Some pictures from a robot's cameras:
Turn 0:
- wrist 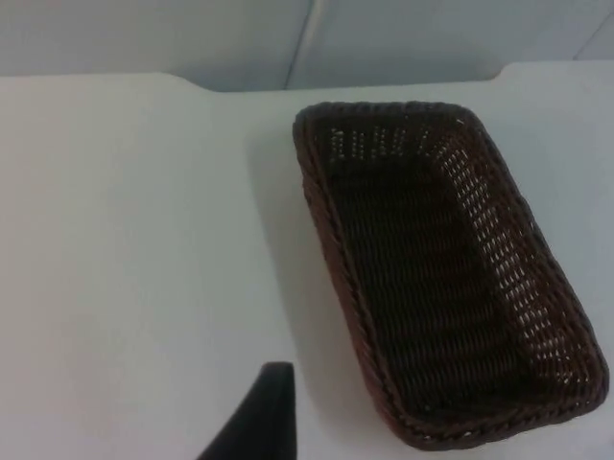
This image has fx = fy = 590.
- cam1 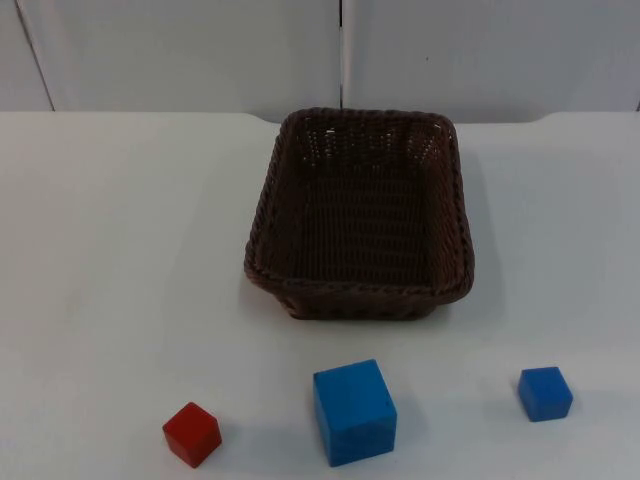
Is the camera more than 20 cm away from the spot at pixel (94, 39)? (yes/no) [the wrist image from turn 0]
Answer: yes
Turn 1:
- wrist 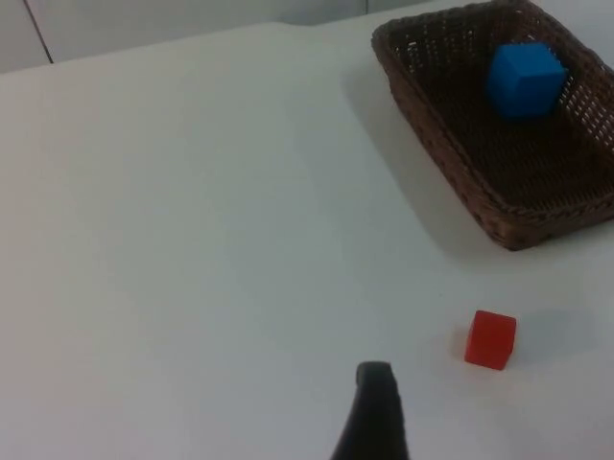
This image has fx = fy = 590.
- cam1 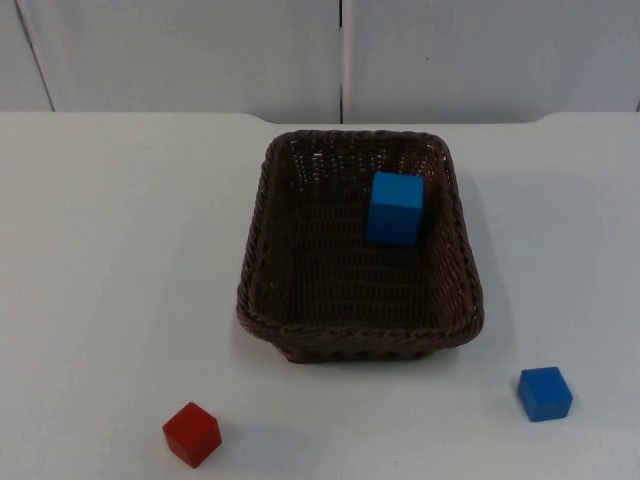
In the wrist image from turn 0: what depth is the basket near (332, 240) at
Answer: 44.8 cm
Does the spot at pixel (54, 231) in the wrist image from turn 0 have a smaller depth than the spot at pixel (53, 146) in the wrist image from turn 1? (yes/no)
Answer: yes
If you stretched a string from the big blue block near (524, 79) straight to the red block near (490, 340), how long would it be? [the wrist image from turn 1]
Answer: 27.7 cm
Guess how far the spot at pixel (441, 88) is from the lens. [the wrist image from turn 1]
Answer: 65.3 cm
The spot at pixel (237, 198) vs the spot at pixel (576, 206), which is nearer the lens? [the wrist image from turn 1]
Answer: the spot at pixel (576, 206)
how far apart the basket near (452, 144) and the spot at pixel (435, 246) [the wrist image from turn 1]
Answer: 9.1 cm
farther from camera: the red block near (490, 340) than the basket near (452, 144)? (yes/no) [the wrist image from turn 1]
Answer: no
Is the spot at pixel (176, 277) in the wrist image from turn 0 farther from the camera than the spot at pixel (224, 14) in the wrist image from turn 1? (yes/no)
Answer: no
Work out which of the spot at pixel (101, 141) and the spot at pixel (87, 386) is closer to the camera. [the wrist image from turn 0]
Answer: the spot at pixel (87, 386)
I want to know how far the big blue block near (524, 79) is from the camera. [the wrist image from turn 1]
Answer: 57.1 cm
